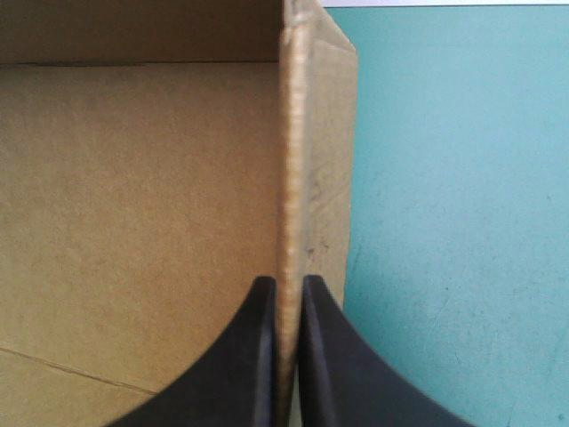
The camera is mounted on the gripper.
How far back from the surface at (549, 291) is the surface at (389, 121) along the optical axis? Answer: 95 millimeters
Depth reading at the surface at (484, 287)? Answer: 367 millimeters
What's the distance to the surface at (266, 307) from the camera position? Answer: 99 millimeters
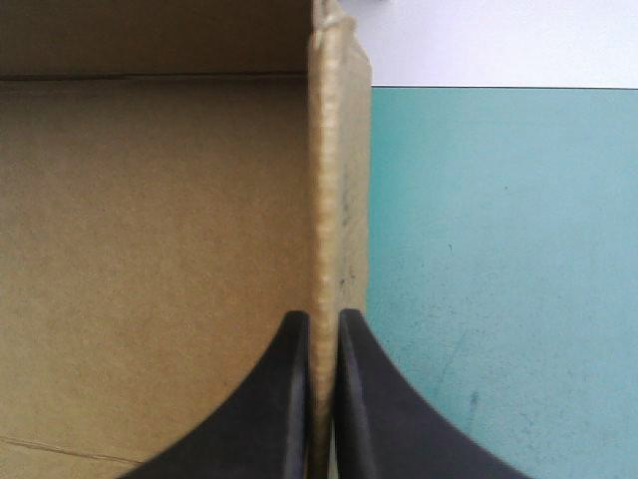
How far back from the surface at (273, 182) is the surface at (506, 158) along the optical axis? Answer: 328 millimeters
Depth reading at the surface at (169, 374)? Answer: 218 millimeters
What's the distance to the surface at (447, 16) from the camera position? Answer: 615 millimeters
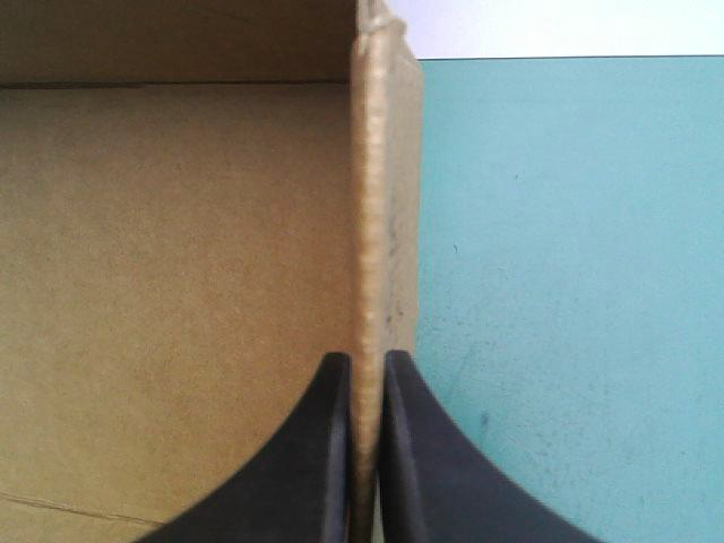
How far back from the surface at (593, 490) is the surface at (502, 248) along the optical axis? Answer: 91 millimeters
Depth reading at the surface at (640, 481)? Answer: 383 millimeters
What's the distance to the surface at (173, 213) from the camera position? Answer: 203 millimeters
